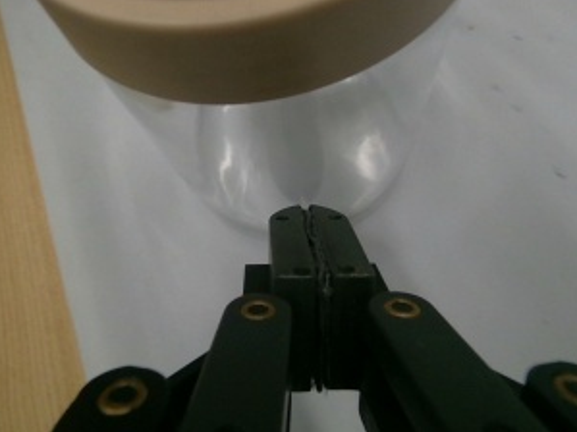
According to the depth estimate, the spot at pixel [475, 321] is 12.4cm from the camera.
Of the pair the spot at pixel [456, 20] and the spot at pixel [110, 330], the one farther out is the spot at pixel [456, 20].
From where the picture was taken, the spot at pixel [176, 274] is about 14.0cm away.
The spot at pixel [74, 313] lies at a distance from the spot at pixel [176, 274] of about 3.8cm.
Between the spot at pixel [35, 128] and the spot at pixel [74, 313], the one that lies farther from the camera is the spot at pixel [35, 128].
